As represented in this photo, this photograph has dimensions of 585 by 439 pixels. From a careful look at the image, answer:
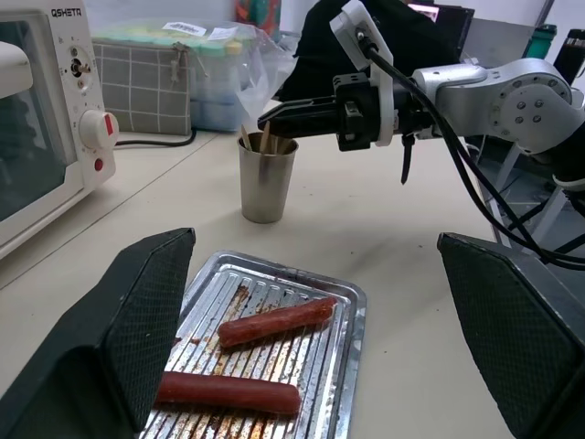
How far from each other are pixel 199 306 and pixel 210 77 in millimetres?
370

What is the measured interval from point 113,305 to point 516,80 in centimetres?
33.3

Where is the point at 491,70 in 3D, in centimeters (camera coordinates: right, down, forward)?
(17.7, -13.1, 30.9)

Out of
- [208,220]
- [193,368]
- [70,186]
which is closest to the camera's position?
[193,368]

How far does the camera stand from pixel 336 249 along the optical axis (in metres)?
0.368

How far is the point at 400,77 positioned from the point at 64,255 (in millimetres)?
319

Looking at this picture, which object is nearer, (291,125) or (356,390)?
(356,390)

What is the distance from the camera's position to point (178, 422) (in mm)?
208

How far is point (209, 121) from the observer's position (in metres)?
0.573

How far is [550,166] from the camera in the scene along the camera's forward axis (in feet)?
1.069

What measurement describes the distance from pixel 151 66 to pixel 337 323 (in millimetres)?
459

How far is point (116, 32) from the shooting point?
1.795ft

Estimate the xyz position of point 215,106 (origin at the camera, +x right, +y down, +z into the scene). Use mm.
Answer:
(-107, -175, 549)

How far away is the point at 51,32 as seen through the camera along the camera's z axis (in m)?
0.273

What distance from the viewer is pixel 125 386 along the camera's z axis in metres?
0.062

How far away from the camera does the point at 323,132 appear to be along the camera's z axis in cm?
33.6

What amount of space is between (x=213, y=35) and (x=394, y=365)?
0.534 meters

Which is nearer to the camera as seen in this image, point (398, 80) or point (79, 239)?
point (398, 80)

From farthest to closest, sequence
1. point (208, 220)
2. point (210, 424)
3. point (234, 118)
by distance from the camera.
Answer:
point (234, 118), point (208, 220), point (210, 424)

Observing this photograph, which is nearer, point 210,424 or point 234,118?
point 210,424

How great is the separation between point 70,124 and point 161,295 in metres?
0.309

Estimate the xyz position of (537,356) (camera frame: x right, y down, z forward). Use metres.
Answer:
(0.044, 0.024, 0.063)

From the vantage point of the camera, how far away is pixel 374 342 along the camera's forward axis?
27.3 cm
